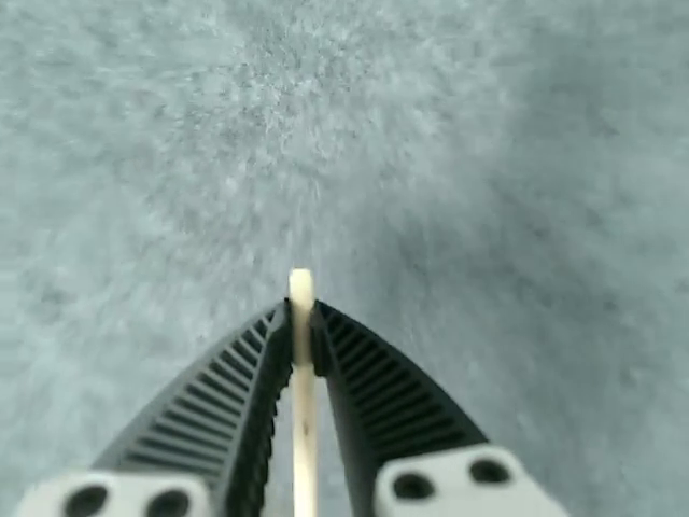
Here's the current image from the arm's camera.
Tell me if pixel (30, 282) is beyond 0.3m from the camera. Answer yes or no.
no
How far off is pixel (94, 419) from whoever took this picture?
In this image, the depth of pixel (94, 419) is roughly 0.209m.
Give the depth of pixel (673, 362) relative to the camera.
From where the picture was taken, pixel (673, 362) is about 0.202m away.
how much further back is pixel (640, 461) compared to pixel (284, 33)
The difference in camera distance, pixel (640, 461) minus pixel (284, 33), is 0.031m.
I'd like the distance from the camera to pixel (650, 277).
The distance between the lens and pixel (650, 277) is 0.193m.
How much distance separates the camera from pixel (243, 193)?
The camera sees pixel (243, 193) at a depth of 0.191m.
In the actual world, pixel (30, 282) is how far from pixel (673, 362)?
The straight-line distance between pixel (30, 282) and pixel (673, 362) is 0.265m.
